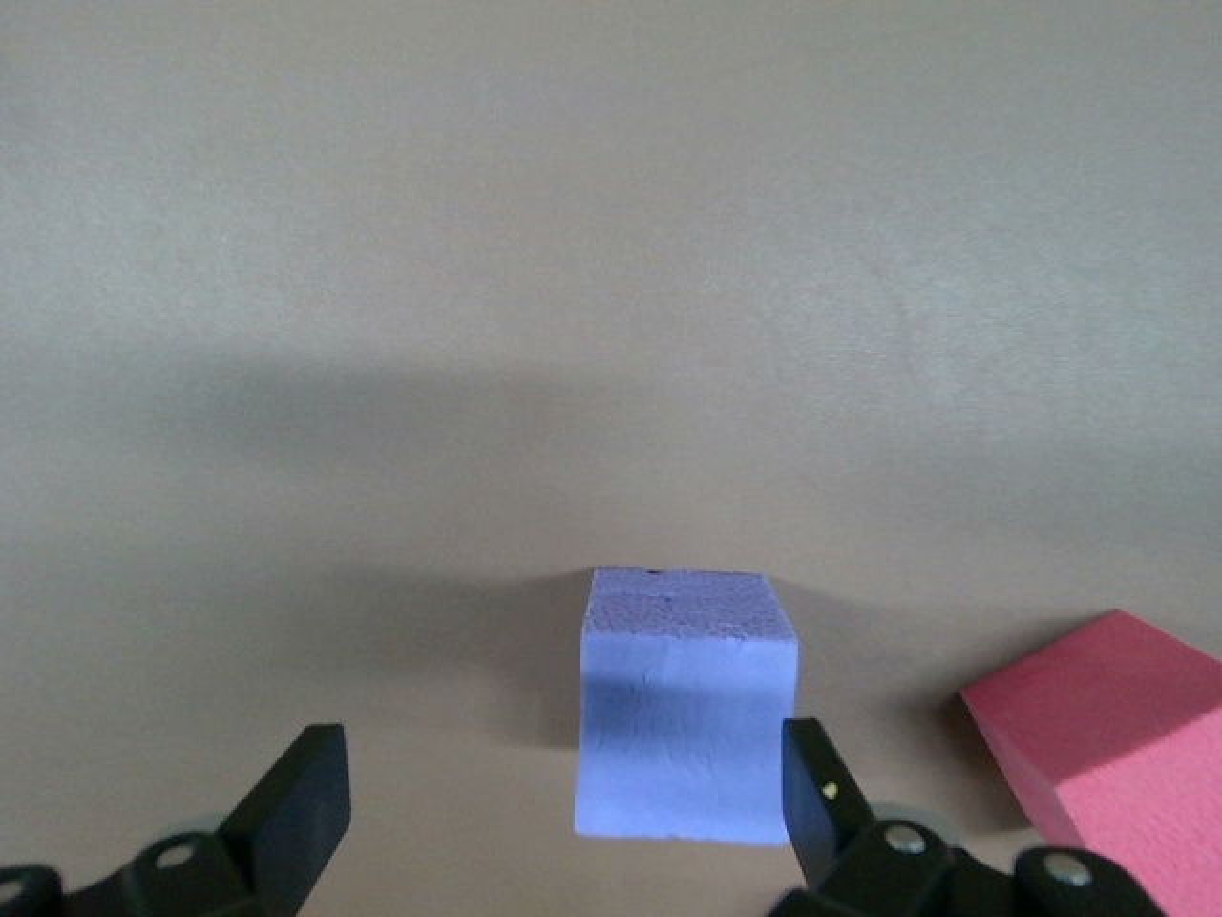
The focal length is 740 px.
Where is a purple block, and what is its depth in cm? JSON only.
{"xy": [690, 650], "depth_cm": 19.6}
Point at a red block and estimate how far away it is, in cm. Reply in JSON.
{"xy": [1100, 726], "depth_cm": 20.9}
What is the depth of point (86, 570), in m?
0.256
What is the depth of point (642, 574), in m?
0.248
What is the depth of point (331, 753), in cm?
14.0
